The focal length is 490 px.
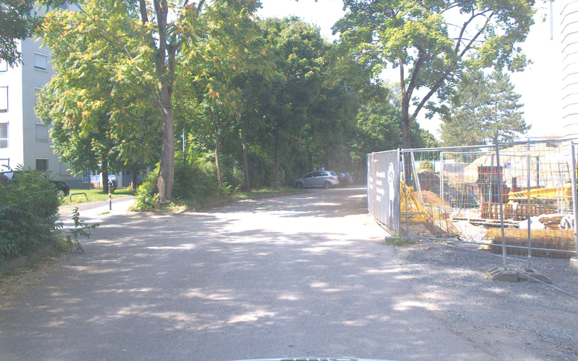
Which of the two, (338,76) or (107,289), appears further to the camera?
(338,76)

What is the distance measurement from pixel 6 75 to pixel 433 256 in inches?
1910

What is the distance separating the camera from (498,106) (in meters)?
72.1

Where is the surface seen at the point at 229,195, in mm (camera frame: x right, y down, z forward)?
(-3281, 856, 24840)

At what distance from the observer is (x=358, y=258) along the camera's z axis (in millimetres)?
8745

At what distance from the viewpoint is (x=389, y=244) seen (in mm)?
10357

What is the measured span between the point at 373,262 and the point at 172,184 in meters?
11.1

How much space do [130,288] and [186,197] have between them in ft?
44.8

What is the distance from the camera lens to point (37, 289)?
6272 mm

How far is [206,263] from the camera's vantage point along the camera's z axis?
26.4 ft

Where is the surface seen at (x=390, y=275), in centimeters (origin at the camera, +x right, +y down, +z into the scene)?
(145, 140, 728)

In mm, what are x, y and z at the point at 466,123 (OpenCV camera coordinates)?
(27003, -8119, 75874)

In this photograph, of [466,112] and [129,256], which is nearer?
[129,256]

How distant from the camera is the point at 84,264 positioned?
7.95m

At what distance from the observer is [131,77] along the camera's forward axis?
16746 mm

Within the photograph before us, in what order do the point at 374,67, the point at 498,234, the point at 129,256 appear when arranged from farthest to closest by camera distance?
the point at 374,67
the point at 498,234
the point at 129,256

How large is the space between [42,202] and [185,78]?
11590 mm

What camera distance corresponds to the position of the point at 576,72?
1398 centimetres

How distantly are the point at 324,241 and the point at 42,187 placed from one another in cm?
583

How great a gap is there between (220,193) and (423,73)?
10518mm

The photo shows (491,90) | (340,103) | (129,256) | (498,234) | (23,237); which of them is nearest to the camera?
(23,237)

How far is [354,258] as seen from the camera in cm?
876

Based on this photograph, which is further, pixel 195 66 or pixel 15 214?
pixel 195 66
